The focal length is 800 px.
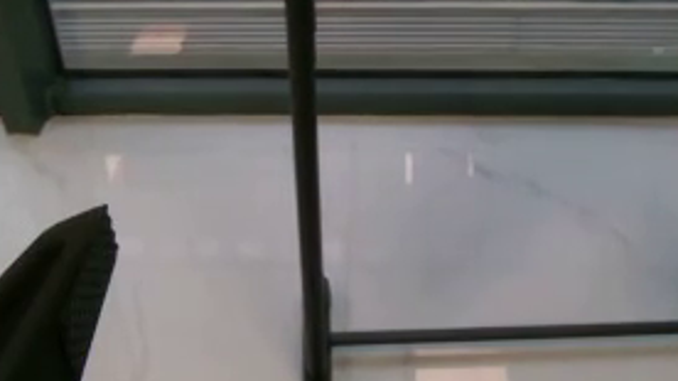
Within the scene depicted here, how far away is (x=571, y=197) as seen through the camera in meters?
1.314

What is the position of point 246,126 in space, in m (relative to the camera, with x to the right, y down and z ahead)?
(-0.175, -0.117, 1.526)

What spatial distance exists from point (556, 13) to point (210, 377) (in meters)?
1.023

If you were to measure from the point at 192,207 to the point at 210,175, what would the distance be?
89 mm

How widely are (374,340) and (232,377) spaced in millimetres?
197

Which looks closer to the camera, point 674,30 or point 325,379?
point 325,379

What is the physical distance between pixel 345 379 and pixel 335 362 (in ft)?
0.106

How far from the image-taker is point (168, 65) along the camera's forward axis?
1.696m

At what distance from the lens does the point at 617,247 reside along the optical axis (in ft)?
3.983

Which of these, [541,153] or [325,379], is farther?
[541,153]

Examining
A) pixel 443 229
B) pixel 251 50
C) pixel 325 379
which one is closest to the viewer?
pixel 325 379

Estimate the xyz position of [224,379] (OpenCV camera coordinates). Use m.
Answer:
(-0.152, 0.253, 1.044)

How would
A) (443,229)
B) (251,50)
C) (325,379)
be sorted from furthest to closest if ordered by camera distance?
(251,50)
(443,229)
(325,379)

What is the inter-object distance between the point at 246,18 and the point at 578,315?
0.923 meters

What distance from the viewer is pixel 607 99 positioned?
155.2 centimetres

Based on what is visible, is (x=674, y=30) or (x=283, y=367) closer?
(x=283, y=367)

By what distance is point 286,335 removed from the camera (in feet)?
3.620

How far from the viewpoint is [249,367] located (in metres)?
1.062

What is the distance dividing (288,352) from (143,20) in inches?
34.94

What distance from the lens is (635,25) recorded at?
5.305ft

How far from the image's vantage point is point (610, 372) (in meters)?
1.029

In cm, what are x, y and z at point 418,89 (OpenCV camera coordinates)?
(15.4, -19.3, 157.7)

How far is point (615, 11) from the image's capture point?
1.603 m
